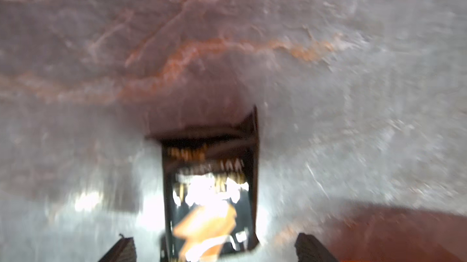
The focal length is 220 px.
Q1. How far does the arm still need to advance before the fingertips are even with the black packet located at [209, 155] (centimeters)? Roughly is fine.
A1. About 1 centimeter.

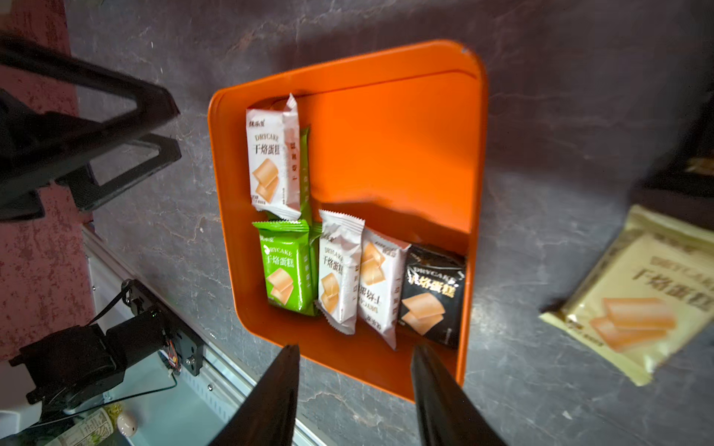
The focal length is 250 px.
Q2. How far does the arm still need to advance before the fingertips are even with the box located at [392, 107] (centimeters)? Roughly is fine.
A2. About 13 centimeters.

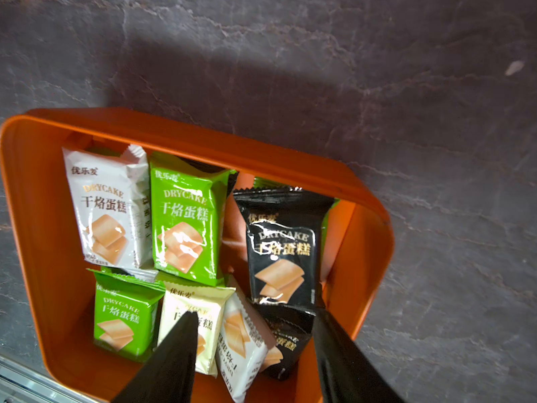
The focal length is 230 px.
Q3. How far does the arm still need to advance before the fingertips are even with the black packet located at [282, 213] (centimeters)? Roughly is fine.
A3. About 5 centimeters.

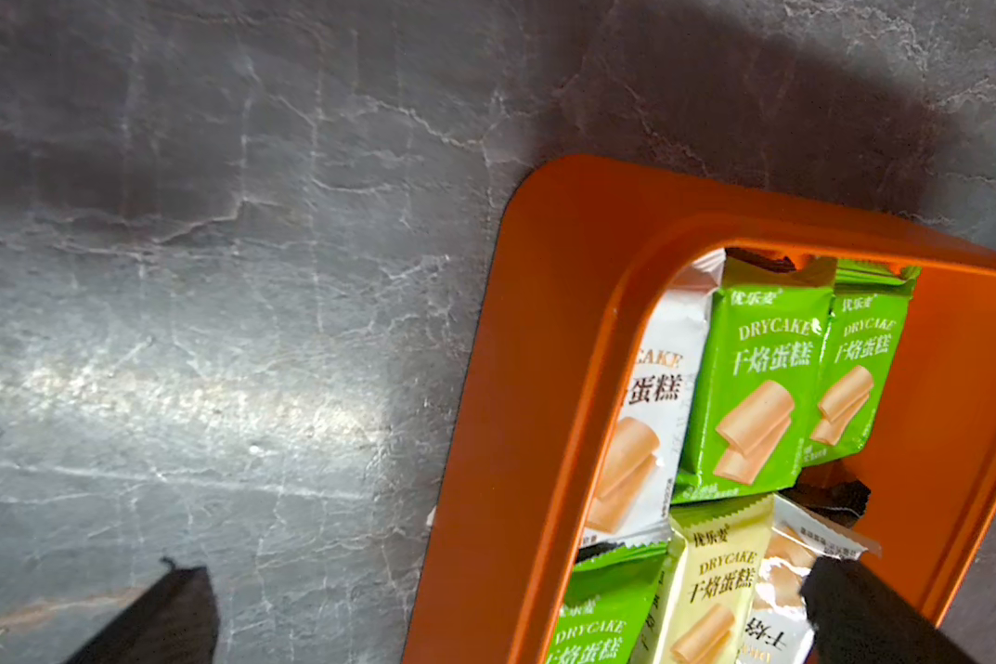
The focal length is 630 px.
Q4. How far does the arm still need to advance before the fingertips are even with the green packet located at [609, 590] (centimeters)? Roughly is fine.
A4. About 6 centimeters.

